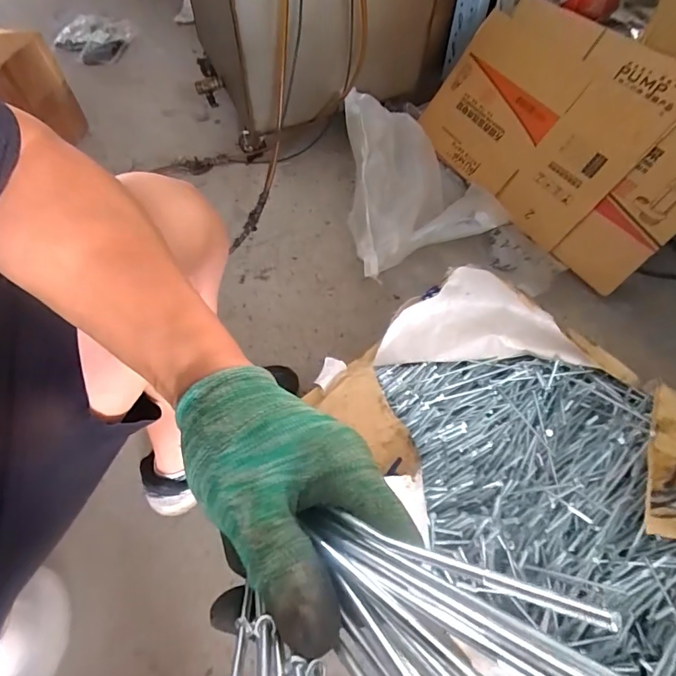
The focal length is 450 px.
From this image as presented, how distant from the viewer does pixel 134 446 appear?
80.0 cm

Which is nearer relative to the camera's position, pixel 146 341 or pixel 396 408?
pixel 146 341

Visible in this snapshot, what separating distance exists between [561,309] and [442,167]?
468mm

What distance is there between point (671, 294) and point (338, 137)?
2.615 ft

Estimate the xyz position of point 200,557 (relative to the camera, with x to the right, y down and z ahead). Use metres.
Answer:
(-0.205, 0.322, 0.698)

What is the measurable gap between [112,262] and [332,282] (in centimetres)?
68.9

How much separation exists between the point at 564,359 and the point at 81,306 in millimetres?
650

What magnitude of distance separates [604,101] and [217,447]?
3.234ft

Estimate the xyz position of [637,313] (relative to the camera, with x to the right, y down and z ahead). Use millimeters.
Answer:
(580, -53, 900)

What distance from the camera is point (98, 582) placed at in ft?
2.251

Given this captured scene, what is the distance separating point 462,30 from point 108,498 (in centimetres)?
138.0

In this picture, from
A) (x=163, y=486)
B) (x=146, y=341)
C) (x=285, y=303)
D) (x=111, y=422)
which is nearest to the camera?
(x=146, y=341)

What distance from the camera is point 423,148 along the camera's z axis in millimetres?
1008

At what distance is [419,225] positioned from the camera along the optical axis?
0.914 m

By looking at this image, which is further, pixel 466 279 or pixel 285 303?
pixel 285 303

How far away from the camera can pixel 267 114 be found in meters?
0.938

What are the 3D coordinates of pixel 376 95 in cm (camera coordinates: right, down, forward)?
(9.4, -59.4, 104.1)

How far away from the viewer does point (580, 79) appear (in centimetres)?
86.8

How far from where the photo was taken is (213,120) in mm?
1194

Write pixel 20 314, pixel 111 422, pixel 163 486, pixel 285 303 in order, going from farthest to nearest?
1. pixel 285 303
2. pixel 163 486
3. pixel 111 422
4. pixel 20 314

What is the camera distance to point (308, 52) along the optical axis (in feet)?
2.896

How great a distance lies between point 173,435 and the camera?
2.091ft
